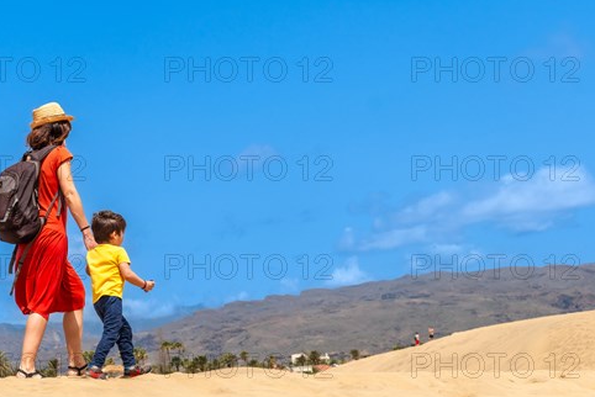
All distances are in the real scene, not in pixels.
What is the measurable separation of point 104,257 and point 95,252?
0.32 feet

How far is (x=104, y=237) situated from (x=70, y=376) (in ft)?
4.43

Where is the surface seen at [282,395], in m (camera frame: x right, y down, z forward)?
(-0.14, 1.79, 8.38)

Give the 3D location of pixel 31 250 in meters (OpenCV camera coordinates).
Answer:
(-2.43, 0.48, 8.40)

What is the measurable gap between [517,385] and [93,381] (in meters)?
5.59

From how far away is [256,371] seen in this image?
10.4 metres

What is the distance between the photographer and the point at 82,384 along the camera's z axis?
308 inches

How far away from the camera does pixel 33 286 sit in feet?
27.6

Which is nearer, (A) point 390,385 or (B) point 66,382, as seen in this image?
(B) point 66,382

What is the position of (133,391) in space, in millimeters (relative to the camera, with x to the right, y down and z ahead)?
(-1385, 1635, 7792)

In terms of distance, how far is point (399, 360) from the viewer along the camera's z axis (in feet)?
112

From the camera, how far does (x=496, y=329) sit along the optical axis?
3465 centimetres

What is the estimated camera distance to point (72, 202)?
27.7ft

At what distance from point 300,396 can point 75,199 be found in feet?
9.01

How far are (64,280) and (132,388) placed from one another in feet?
4.48

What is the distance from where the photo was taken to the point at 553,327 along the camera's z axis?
29486 millimetres

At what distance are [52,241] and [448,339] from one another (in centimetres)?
2930

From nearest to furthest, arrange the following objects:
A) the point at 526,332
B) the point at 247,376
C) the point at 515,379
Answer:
the point at 247,376 → the point at 515,379 → the point at 526,332

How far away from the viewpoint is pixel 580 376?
13.5 m

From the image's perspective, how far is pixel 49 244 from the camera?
8399mm

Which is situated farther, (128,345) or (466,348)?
(466,348)

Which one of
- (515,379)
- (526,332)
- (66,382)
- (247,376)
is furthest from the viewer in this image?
(526,332)

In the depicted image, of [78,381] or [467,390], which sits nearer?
[78,381]
